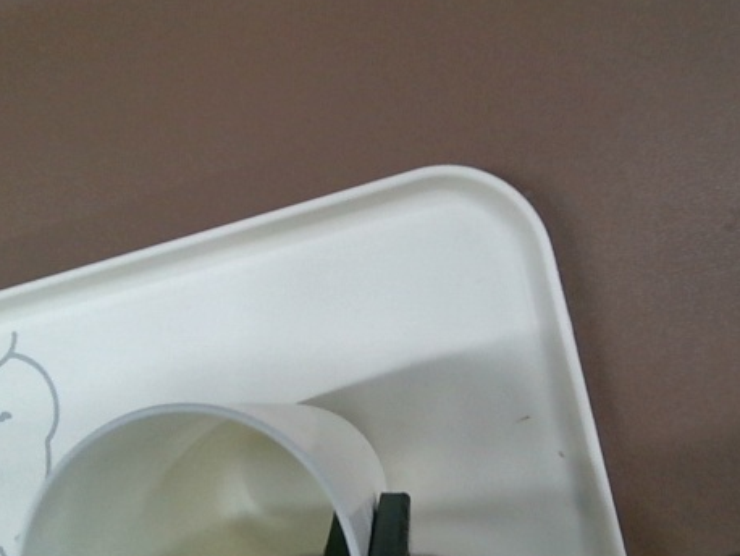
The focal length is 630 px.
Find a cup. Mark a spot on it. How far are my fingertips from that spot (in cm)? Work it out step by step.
Where the fingertips would meet: at (373, 526), depth ≈ 16.4 cm
Cup: at (178, 493), depth ≈ 18.2 cm
Forward = object depth - fingertip depth = 18.2 - 16.4 = 1.8 cm
Right of the fingertips ≈ -5.8 cm
Down from the fingertips ≈ -0.3 cm
Distance = sqrt(forward^2 + right^2 + down^2) = sqrt(1.8^2 + (-5.8)^2 + (-0.3)^2) = 6.1 cm
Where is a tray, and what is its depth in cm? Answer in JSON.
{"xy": [398, 303], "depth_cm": 20.2}
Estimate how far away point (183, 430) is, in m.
0.171
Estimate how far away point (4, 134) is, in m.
0.239
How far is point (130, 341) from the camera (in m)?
0.223
